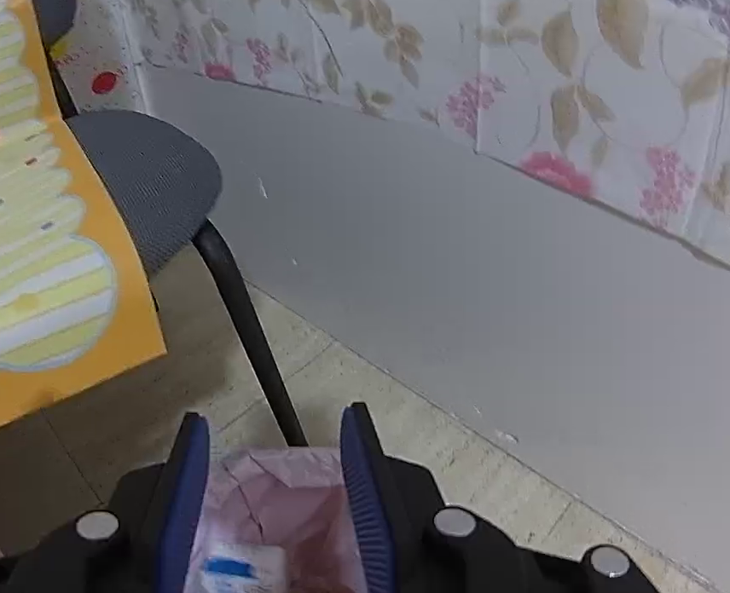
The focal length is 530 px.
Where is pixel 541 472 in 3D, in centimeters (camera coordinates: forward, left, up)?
(66.5, -24.9, -23.6)

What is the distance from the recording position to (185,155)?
1.198ft

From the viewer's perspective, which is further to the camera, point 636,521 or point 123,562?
point 636,521

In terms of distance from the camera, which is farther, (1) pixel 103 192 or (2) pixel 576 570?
(1) pixel 103 192

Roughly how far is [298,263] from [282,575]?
0.531 m

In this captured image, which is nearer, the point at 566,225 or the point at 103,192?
the point at 103,192

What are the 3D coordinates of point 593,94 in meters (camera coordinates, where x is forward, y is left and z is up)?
(0.376, -0.190, 0.159)

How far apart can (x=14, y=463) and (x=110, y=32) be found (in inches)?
29.56

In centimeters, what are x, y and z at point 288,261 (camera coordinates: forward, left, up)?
(84.2, 12.3, 5.6)

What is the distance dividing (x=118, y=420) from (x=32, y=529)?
22.6 cm

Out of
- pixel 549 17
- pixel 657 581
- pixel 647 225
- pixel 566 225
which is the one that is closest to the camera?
pixel 549 17

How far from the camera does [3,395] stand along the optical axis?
0.249 meters

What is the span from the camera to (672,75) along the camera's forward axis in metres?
0.321

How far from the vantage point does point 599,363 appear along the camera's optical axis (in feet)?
1.677

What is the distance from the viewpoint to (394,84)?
0.510 metres

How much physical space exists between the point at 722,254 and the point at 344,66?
16.62 inches

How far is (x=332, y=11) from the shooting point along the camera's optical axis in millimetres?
503

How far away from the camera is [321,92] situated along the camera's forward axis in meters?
0.586

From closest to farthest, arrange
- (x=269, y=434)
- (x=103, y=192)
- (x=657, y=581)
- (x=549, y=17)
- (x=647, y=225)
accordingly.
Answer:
(x=103, y=192), (x=549, y=17), (x=647, y=225), (x=657, y=581), (x=269, y=434)

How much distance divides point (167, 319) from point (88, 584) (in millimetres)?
912

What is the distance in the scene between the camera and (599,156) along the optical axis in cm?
40.2

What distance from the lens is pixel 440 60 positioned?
45.6cm

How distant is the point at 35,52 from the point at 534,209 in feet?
1.840
